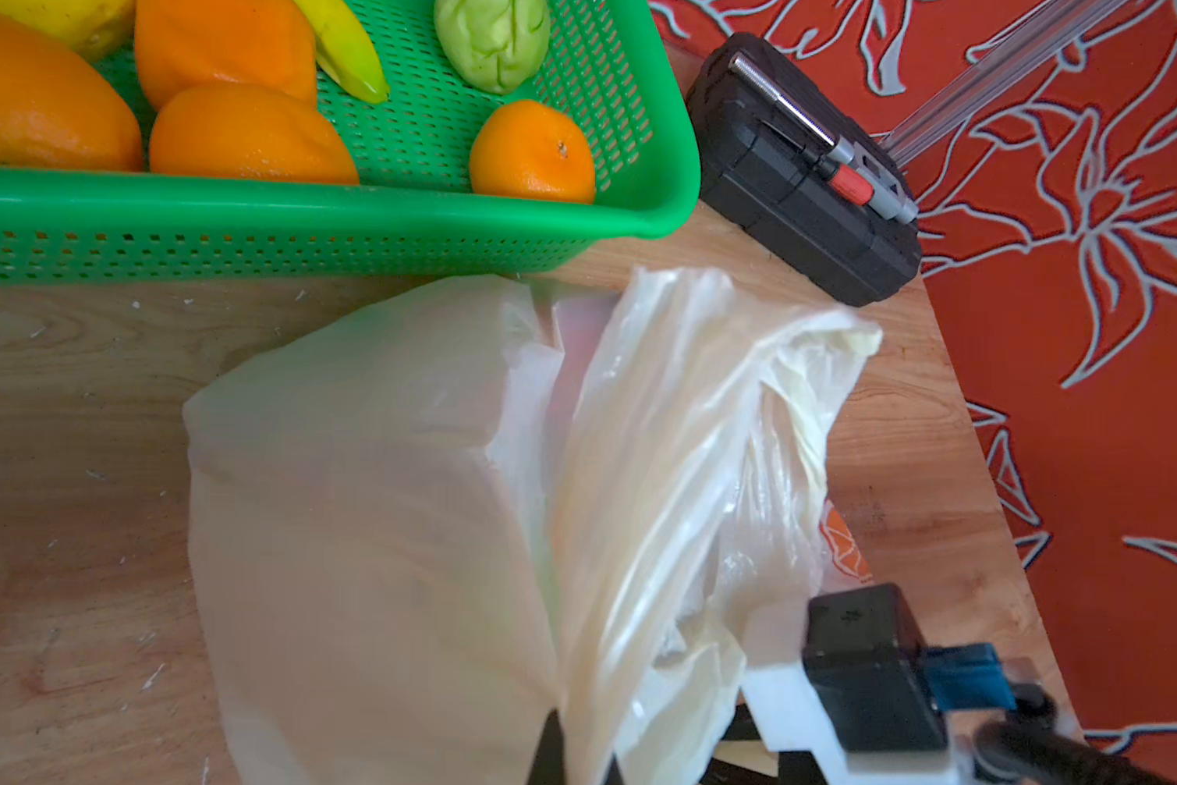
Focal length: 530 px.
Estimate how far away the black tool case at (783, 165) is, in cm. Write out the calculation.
Actual span ≈ 24.9 cm
Opposite edges: (696, 82), (906, 282)
Span in the image = √((906 − 696)² + (282 − 82)²) = 290 px
Depth = focal length × actual span / span in the image = 530 × 24.9 / 290 = 45.5 cm
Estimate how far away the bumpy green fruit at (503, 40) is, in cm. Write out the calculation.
Actual span ≈ 6.5 cm
Opposite edges: (440, 40), (548, 40)
Span in the image = 548 − 440 = 108 px
Depth = focal length × actual span / span in the image = 530 × 6.5 / 108 = 31.9 cm
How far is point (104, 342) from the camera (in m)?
0.216
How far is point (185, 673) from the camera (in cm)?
19.9
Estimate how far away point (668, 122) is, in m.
0.298
